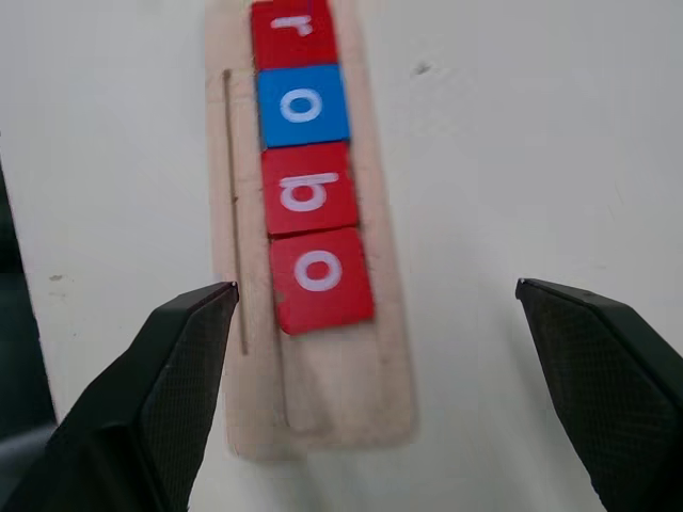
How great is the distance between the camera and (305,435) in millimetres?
132

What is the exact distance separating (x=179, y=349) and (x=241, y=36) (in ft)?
0.43

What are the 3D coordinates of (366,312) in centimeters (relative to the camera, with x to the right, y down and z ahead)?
(1.0, 1.8, 13.9)

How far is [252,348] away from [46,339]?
0.223 ft

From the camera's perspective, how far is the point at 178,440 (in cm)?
6.8

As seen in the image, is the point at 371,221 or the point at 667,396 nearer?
the point at 667,396

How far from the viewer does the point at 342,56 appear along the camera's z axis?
15.5 cm

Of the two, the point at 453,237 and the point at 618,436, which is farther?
the point at 453,237

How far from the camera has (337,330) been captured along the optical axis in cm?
13.9

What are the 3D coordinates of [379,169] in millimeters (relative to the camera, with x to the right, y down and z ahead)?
(16, -31, 149)

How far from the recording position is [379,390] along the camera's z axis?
135 millimetres

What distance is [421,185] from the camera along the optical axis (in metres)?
0.15

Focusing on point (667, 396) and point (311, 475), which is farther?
point (311, 475)

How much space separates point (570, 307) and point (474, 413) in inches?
2.69

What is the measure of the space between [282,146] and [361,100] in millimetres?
34

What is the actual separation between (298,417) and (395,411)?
3.1 centimetres

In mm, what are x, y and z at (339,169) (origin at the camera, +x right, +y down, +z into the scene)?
(2, -30, 147)

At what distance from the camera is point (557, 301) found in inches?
3.43

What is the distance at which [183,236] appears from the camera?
0.14 m

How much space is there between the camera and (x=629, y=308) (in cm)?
7.5

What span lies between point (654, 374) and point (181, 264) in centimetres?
12.8
